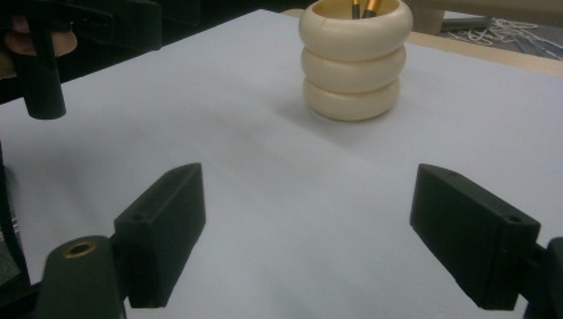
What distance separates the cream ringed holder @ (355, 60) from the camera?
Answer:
24.9 cm
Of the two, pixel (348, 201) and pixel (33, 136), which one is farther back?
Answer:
Pixel (33, 136)
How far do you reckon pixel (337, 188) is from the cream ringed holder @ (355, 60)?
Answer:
11.1 cm
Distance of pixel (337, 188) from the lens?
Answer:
23.6 cm
